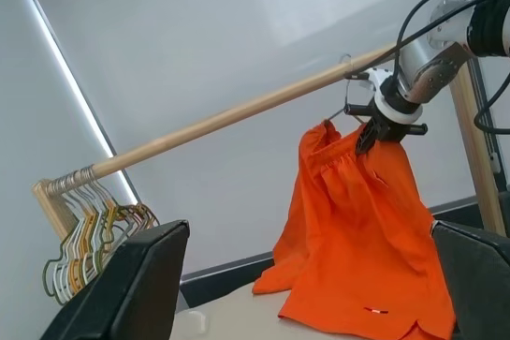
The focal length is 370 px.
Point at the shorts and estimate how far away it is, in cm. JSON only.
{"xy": [360, 243], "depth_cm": 60.8}
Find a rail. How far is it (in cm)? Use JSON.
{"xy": [248, 112], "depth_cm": 67.5}
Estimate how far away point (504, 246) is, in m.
0.076
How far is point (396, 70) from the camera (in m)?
0.445
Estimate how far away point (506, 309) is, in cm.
7.2
